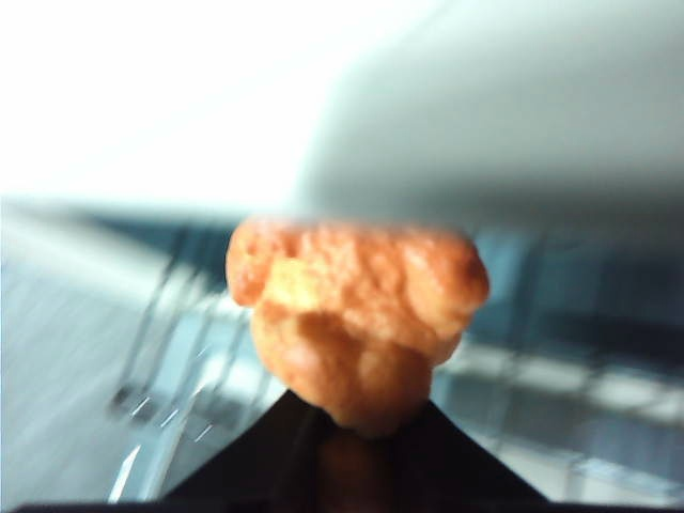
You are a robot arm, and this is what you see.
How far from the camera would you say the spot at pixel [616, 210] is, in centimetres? 9.2 centimetres.
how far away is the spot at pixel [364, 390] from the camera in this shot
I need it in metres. Around 0.081 metres.
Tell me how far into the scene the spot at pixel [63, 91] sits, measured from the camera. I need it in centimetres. Roughly 11.6 centimetres from the viewpoint.
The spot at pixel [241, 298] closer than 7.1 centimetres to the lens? Nope.
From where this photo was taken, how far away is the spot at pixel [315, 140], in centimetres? Approximately 9.2 centimetres.
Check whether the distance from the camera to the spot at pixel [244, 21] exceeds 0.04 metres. Yep.
